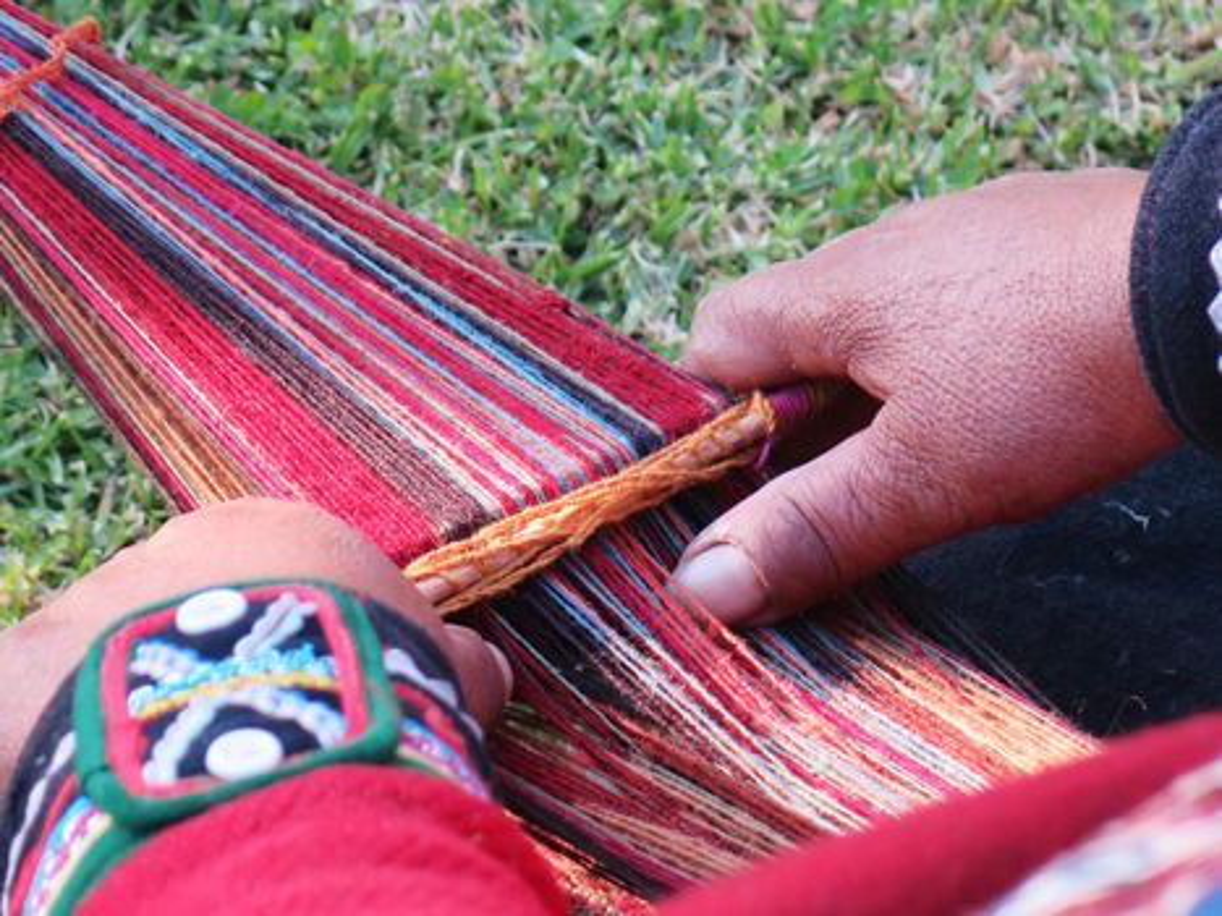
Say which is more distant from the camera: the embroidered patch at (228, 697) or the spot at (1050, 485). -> spot at (1050, 485)
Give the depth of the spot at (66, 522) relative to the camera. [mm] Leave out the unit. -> 802
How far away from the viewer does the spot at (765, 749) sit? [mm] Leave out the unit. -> 682
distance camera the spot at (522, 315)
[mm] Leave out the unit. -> 758
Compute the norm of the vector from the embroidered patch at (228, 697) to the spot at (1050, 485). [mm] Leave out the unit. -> 246
